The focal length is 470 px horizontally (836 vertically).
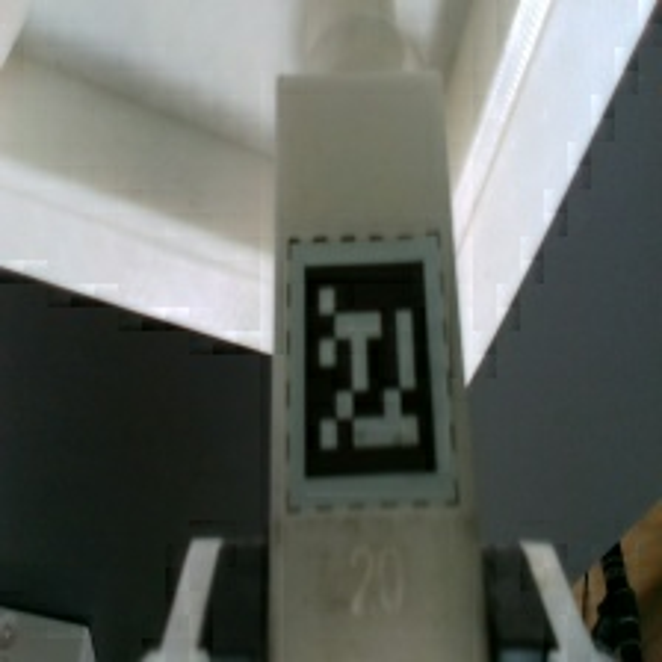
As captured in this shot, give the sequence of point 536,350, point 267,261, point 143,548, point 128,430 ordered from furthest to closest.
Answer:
point 143,548, point 128,430, point 536,350, point 267,261

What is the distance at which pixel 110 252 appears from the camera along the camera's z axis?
0.140 m

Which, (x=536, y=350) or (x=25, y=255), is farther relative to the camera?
(x=536, y=350)

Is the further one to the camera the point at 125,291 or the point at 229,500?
the point at 229,500

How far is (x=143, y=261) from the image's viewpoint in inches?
5.55

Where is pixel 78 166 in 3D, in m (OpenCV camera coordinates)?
(-0.074, -0.026, 0.136)

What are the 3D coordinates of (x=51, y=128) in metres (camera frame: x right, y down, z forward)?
(-0.083, -0.033, 0.137)

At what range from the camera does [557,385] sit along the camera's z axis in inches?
8.25

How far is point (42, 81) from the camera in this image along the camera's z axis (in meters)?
0.141

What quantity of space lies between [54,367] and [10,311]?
0.024 m

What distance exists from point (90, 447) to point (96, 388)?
35 millimetres

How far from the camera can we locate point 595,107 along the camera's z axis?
0.110m

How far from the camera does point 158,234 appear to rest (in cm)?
13.8

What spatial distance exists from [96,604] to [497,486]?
291 millimetres

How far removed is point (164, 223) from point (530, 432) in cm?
17.6

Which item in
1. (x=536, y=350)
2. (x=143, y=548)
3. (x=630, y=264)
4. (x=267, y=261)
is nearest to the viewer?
(x=267, y=261)

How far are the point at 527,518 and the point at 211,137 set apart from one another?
8.29 inches

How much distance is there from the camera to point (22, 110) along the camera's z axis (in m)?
0.137

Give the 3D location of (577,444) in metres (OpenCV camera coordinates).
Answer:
(0.119, 0.033, 0.230)

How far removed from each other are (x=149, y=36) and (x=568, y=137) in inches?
4.55

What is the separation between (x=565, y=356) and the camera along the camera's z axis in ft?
0.656

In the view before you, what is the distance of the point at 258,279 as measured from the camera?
0.143 m

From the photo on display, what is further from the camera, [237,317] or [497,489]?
[497,489]
